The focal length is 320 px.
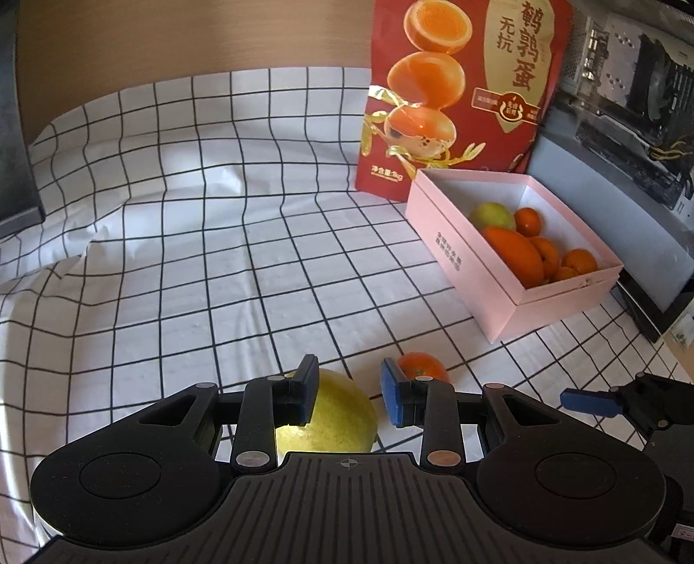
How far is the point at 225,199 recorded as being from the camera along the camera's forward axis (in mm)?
323

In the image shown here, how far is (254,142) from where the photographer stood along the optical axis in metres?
0.34

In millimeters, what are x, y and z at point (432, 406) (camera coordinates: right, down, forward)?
(23, 33, 82)

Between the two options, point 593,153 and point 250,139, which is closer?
point 250,139

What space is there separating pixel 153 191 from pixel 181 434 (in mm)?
330

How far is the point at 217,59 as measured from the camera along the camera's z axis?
0.29 metres

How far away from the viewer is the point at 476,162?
0.37 meters

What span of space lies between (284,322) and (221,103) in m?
0.27

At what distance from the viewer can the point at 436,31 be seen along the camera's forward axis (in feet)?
0.85

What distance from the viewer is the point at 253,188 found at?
13.34 inches

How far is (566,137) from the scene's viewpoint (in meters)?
0.41

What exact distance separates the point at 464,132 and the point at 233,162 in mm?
270

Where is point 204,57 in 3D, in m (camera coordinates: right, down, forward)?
(-0.164, -0.262, 0.278)

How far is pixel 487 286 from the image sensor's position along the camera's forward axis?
25.9cm

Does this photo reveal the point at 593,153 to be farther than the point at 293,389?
Yes

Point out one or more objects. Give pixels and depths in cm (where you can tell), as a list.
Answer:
- red egg package [464,87]: 30.1 cm
- yellow-green fruit [336,423]
- checked cloth [217,260]: 30.5 cm

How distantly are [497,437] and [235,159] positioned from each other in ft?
1.15

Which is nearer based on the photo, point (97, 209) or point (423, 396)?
point (423, 396)
